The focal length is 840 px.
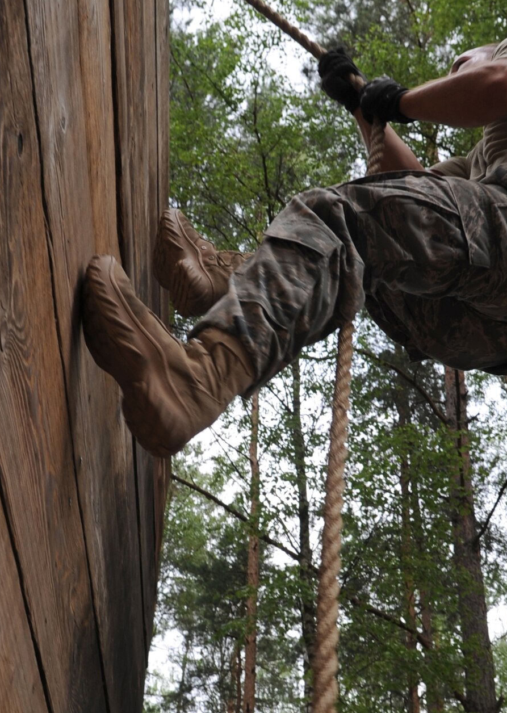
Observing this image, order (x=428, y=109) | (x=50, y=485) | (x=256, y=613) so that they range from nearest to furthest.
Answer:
(x=50, y=485), (x=428, y=109), (x=256, y=613)

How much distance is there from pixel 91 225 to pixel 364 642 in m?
8.25

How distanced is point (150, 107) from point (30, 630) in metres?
1.57

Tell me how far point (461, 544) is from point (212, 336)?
817 centimetres

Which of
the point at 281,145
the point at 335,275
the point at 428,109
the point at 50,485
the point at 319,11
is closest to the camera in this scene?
the point at 50,485

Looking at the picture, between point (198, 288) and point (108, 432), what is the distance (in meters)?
0.61

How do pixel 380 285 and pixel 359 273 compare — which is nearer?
pixel 359 273

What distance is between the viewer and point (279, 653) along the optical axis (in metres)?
16.5

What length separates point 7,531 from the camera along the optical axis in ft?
3.32

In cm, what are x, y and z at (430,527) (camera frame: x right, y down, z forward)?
(203, 197, 957)

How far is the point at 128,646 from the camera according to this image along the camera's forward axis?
2.44 metres

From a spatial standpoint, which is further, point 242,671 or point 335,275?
point 242,671

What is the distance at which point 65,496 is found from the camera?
135 centimetres

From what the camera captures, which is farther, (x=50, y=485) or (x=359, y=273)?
(x=359, y=273)

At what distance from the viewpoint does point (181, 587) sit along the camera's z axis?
19.3m

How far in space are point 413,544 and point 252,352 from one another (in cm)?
797

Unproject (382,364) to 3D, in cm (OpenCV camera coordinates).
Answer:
(146, 9, 952)

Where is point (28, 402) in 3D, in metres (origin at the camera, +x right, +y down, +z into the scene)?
(-0.29, 0.06, 1.08)

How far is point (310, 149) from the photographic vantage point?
12311 millimetres

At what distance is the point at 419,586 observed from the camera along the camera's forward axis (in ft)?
28.5

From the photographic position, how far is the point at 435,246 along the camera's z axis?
2.11m

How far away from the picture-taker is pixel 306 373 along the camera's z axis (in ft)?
39.5

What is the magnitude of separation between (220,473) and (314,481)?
2.31 m
